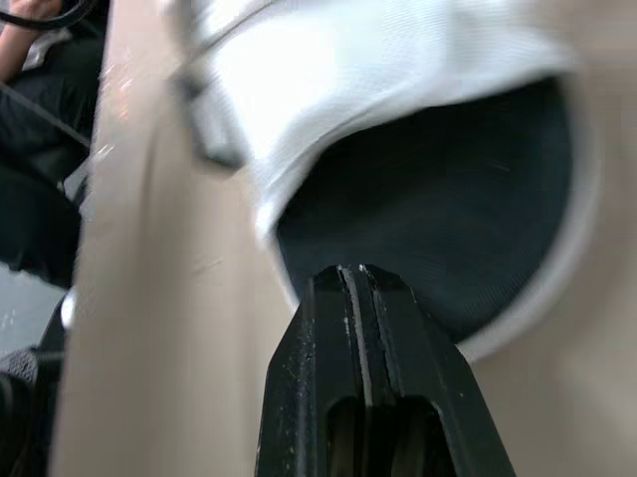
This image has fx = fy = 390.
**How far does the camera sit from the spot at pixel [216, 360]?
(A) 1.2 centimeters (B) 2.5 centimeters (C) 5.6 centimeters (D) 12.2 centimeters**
D

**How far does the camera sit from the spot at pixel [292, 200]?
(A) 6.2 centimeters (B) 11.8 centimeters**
B

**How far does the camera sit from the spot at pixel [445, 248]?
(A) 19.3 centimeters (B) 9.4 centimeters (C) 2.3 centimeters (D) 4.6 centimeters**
B

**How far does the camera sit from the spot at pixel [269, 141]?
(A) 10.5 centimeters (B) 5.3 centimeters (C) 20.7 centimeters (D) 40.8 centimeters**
A

